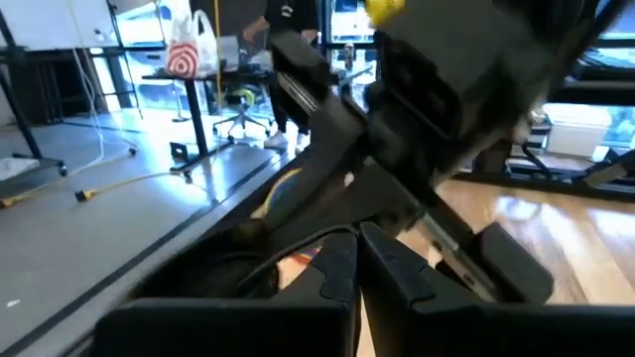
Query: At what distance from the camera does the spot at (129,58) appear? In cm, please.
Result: It's about 360cm away.
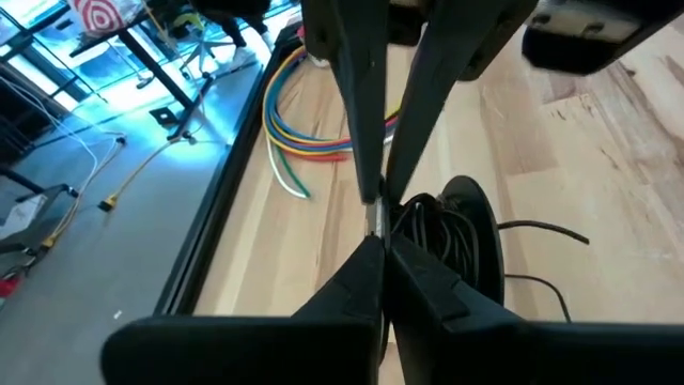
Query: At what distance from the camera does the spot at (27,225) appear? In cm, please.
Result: It's about 246cm away.
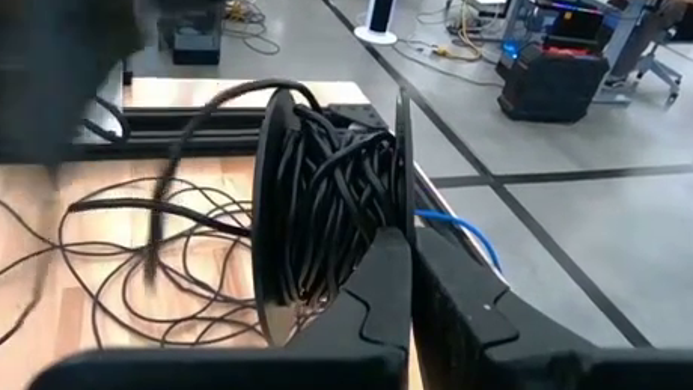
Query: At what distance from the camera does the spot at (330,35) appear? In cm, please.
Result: It's about 322cm away.
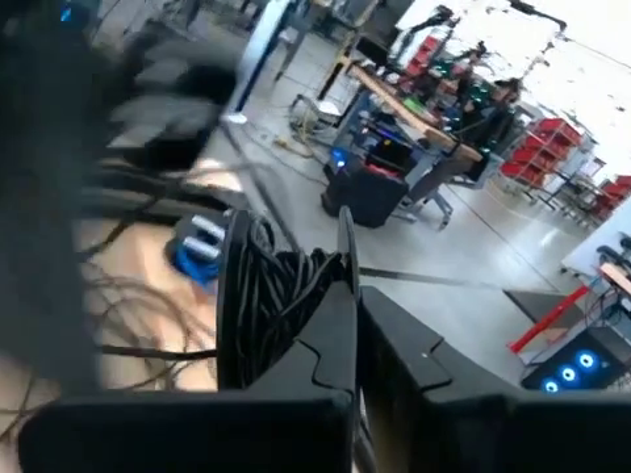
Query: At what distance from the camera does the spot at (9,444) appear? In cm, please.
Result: It's about 24cm away.
